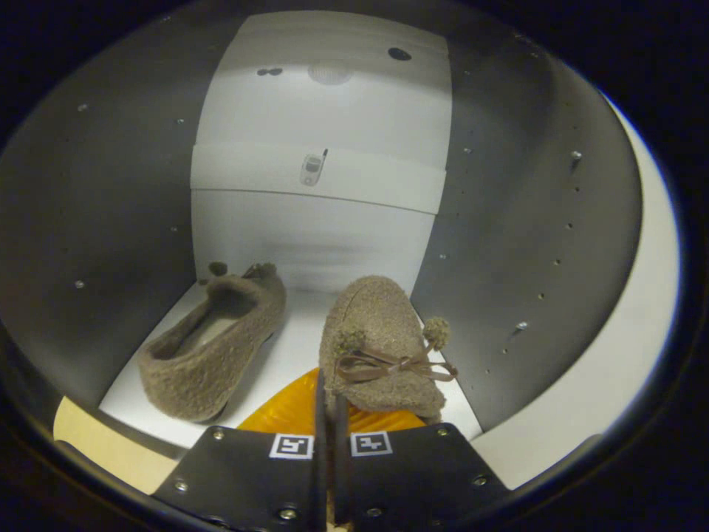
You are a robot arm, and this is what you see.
Q1. camera to the white back panel at (326, 111) distance pls
Use cm. A rough figure will do. Write numbers in words.
A1. twenty-five centimetres

Q2. camera to the spot at (195, 355) distance pls
Use cm. A rough figure will do. Write numbers in words.
A2. twelve centimetres

Q3. camera to the spot at (204, 400) distance pls
Use cm. A rough figure will do. Write numbers in words.
A3. eleven centimetres

